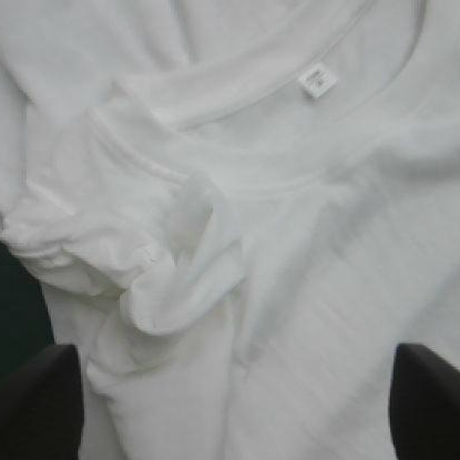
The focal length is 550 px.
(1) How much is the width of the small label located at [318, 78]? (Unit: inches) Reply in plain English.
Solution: Maybe 0.6 inches.
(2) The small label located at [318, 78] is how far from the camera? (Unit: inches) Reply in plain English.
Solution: 10.6 inches, roughly.
